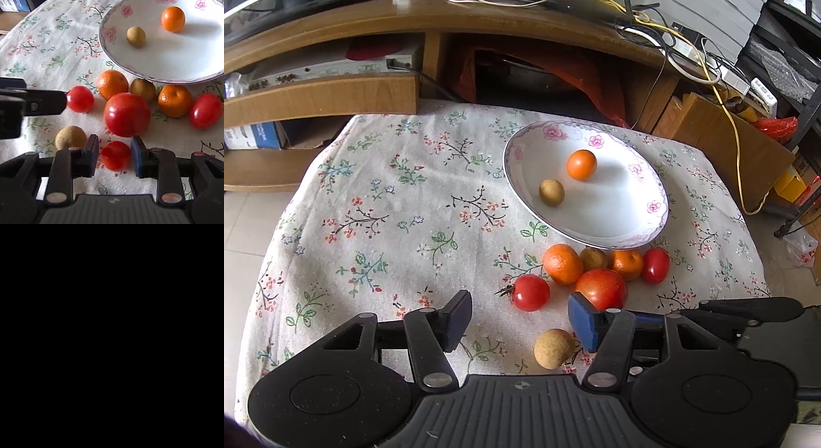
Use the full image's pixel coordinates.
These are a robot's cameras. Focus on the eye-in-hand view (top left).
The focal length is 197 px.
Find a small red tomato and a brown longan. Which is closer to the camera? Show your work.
Small red tomato: pixel (115, 155), depth ≈ 15.6 cm
Brown longan: pixel (136, 37), depth ≈ 23.3 cm
Compare the depths: 15.6 < 23.3
Answer: small red tomato
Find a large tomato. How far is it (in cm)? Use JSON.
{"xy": [126, 113], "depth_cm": 16.3}
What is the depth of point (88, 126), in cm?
20.4
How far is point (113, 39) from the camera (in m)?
0.241
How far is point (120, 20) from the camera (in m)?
0.262
